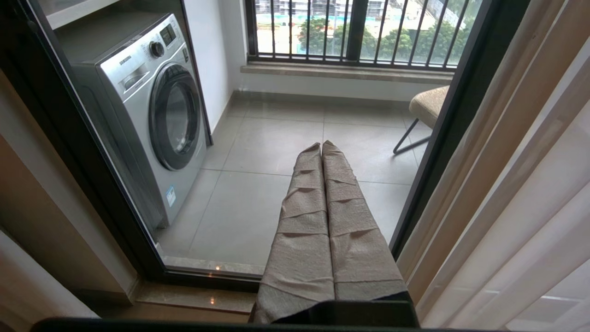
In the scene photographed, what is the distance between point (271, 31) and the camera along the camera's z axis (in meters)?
2.004

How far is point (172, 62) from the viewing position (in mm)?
1222

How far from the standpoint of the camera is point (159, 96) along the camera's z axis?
1.135 meters

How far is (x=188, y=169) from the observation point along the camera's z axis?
147.2 centimetres

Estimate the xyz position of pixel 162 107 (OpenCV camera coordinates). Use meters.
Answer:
(-0.525, -0.250, 1.159)

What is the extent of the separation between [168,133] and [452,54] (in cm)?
181.0

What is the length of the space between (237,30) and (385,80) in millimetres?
1035

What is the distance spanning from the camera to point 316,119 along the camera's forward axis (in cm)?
202.8

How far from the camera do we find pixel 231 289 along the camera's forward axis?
1.198m

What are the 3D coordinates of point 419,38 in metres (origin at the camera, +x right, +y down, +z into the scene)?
(0.788, -0.863, 1.918)

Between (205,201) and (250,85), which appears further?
(250,85)

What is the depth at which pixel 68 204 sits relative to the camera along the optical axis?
821 millimetres

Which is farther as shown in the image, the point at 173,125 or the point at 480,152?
the point at 173,125

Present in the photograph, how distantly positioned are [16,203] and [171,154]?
0.545 meters

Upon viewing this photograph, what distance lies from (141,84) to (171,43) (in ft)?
0.926

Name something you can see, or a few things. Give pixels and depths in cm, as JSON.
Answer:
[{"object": "washing machine", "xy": [147, 110], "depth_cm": 108.8}]

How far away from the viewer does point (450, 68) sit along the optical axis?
78.45 inches

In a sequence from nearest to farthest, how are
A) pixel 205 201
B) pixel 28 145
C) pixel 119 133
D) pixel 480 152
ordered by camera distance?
pixel 480 152 < pixel 28 145 < pixel 119 133 < pixel 205 201
